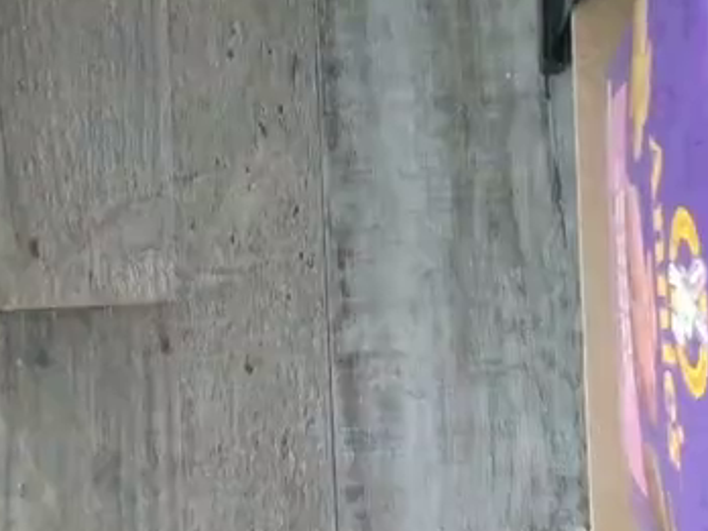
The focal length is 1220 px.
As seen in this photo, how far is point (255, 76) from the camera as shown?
466 mm

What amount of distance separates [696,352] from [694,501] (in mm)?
32

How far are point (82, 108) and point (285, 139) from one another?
3.06 inches

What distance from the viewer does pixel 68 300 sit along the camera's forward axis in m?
0.468

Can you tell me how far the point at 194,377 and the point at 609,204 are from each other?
0.578ft

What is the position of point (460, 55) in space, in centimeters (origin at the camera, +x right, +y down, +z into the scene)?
(4.0, -8.0, 46.2)

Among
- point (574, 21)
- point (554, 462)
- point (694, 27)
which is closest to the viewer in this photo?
point (694, 27)

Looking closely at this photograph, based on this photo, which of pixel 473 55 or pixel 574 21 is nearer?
pixel 574 21

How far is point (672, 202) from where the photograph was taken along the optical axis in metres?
0.226

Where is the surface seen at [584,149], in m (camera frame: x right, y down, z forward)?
(0.074, -0.037, 0.387)

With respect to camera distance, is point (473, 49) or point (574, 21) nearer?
point (574, 21)

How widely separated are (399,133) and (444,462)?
4.91 inches

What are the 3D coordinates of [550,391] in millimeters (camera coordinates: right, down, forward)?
(73, 47, 456)

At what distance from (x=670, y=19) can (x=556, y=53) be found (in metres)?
0.225

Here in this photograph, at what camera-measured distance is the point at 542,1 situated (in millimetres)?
447

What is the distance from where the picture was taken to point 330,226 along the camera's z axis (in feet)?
1.518

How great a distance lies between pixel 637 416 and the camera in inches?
12.12

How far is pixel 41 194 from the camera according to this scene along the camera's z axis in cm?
47.0

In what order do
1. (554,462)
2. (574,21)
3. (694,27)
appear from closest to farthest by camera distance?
1. (694,27)
2. (574,21)
3. (554,462)

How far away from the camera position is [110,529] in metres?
0.464

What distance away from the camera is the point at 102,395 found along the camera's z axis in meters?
0.466

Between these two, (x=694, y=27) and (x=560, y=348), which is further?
(x=560, y=348)

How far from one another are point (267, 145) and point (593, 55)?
0.449ft
